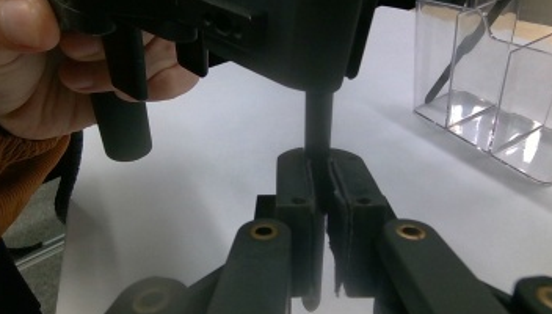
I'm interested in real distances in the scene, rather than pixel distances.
Prompt: Measure the straight-line distance from point <425, 164> to point <98, 5>. Don't use digits.
Response: nine inches

Prompt: How far off is point <24, 134> from point <184, 22>? Don't use digits.
Response: six inches

Prompt: Distance of point <289, 33> relative to point <174, 162>? Don't use digits.
Response: eleven inches

Prompt: camera to point <333, 63> distance pls
Don't use digits.
Response: three inches

Prompt: farther from camera: point <24, 134> or point <289, 33>?
Response: point <24, 134>

Prompt: is point <184, 22> nearer to camera compared to point <174, 162>
Response: yep

Prompt: Depth reading at point <425, 164>? Don't use digits.
Response: ten inches

